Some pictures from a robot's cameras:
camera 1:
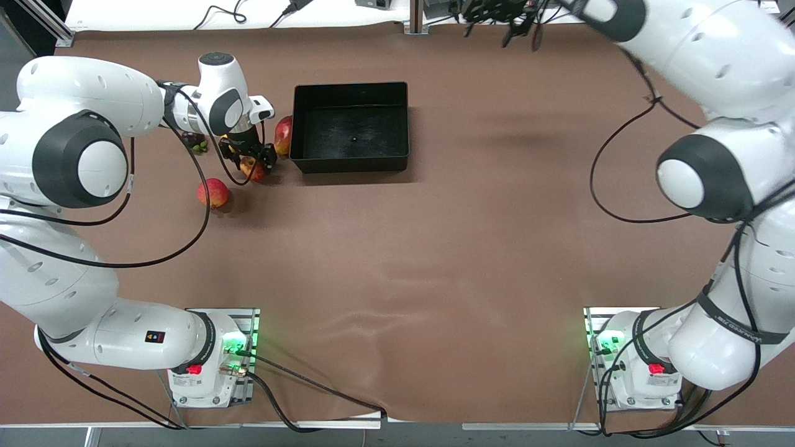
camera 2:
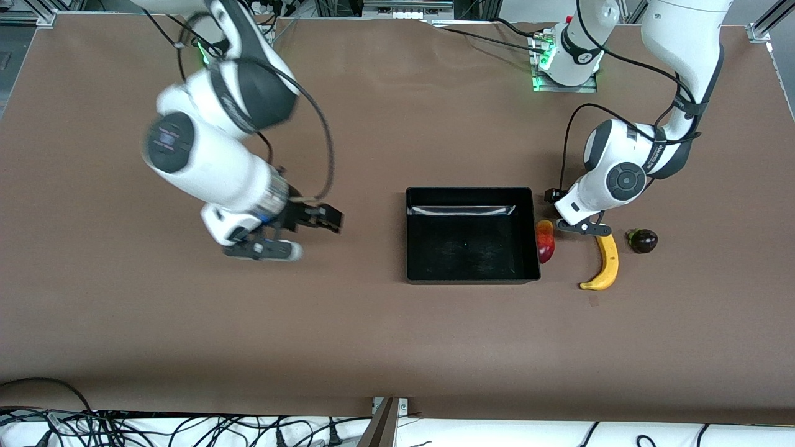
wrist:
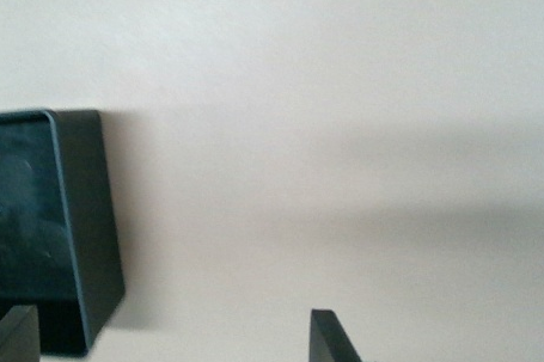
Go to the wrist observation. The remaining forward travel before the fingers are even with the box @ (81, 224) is 259 mm.
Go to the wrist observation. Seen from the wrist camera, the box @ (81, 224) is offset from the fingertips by 104 mm to the left.
